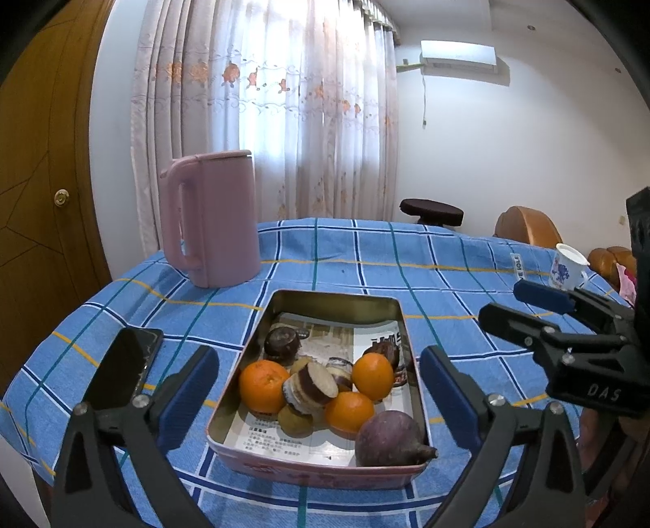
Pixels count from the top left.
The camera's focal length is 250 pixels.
How far does the camera sit from point (530, 253)? A rough figure will do.

45 centimetres

What depth does the camera see point (477, 439) at? A rough figure will do.

6 centimetres

Estimate the distance that separates point (300, 136) and point (128, 130). A rough figure will do.

98 centimetres

Which one is closer to the lens, point (218, 297) or point (369, 196), in this image?

Point (218, 297)

quick q: point (369, 213) farther from cam than point (300, 136)? Answer yes or no.

Yes

Range to point (128, 130)? A rough figure will do.

54 centimetres

Point (218, 297) is how far from point (369, 196)? A rough figure will do.

201 centimetres

